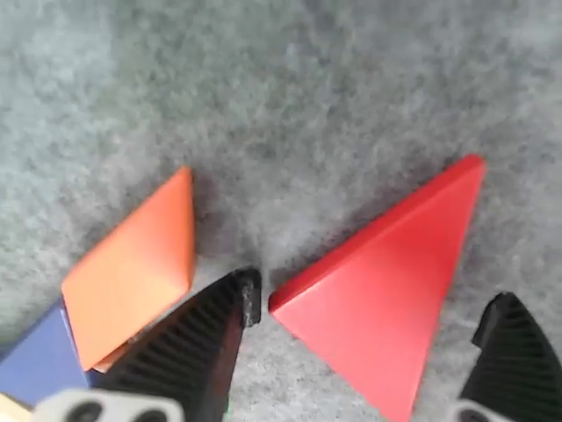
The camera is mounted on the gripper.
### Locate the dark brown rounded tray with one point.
I don't see any dark brown rounded tray in this image.

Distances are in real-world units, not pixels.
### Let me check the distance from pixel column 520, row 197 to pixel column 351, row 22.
It's about 6.1 cm.

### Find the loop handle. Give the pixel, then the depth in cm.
I can't spot any loop handle.

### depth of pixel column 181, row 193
It's about 9.9 cm away.

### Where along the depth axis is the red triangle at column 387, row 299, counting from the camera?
11.2 cm or so.

